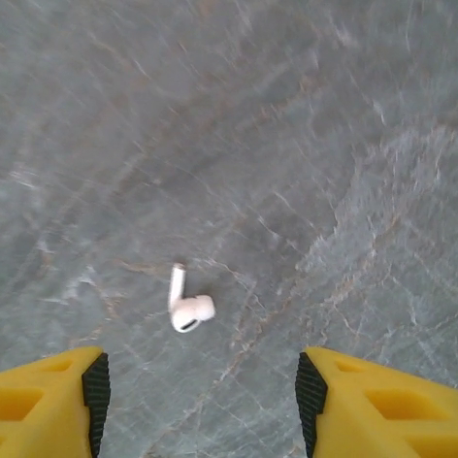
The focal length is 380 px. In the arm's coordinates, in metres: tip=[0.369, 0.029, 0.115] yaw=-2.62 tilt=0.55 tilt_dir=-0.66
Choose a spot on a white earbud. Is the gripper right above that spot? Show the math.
White earbud: pixel (188, 311)
Spot straight below the gripper: (247, 302)
Gap right in the image ≈ -0.028 m
Gap up in the image ≈ -0.004 m
Image right, in the arm's axes = (cos(yaw), sin(yaw)) = (cos(-2.62), sin(-2.62)) = (-0.867, -0.498)
Image up, in the arm's axes = (-sin(yaw), cos(yaw)) = (0.498, -0.867)
Move = gap right * image right + gap up * image up = -0.028 * (-0.867, -0.498) + (-0.004) * (0.498, -0.867) = (0.022, 0.017) m
Target = tip + move = (0.369, 0.029) + (0.022, 0.017) = (0.391, 0.046) m
Length of the move = sqrt(0.022^2 + 0.017^2) = 0.028 m
Lined up (within 0.02 m)? 0.028 >= 0.02, so no
